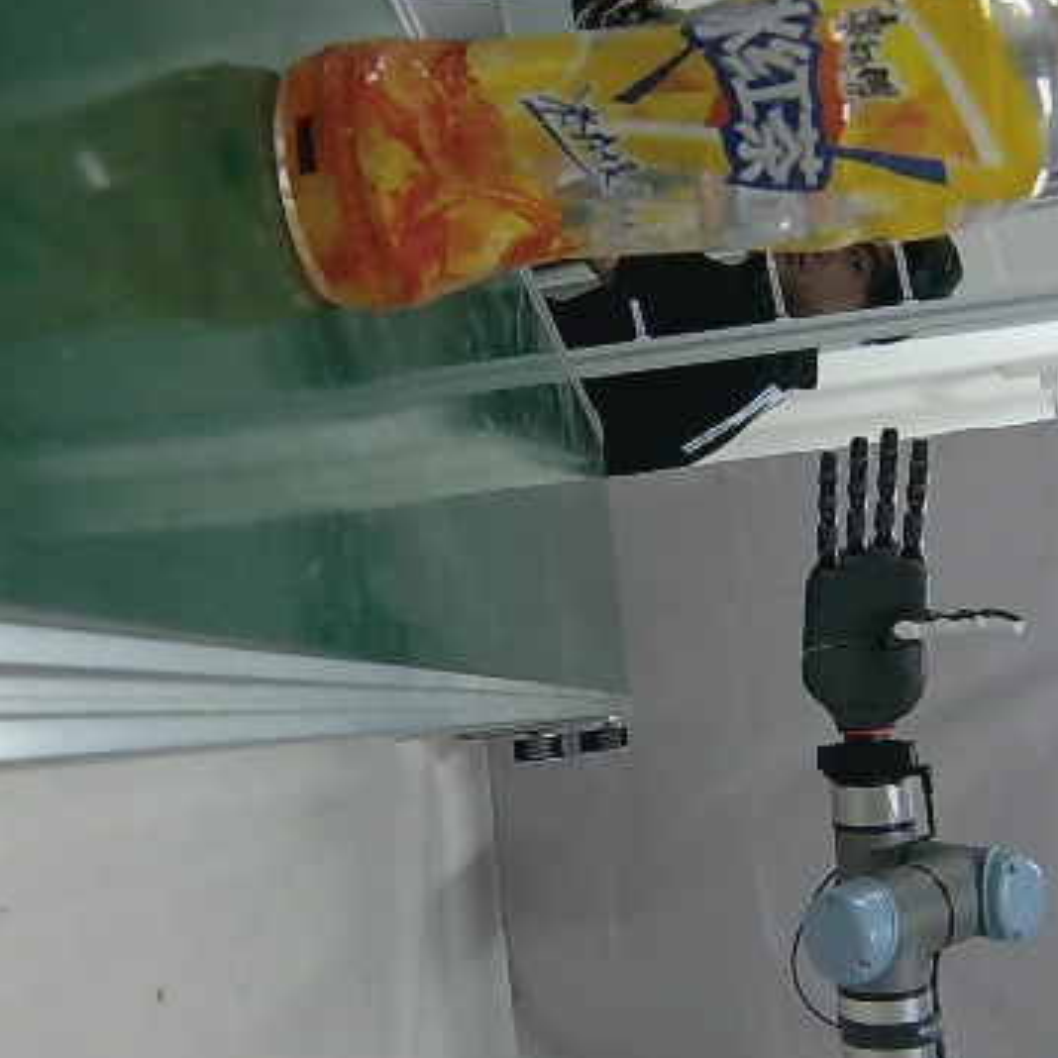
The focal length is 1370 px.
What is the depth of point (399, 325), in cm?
47.1
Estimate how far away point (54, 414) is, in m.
0.206
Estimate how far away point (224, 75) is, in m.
0.306
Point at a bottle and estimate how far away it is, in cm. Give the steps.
Pixel: (896, 96)
Endpoints: (720, 5), (759, 249)
Span in the image = √((759 − 720)² + (249 − 5)²) = 247 px
True span ≈ 5.8 cm
Distance from the camera = focal length × true span ÷ span in the image = 1370 × 5.8 ÷ 247 = 32.2 cm
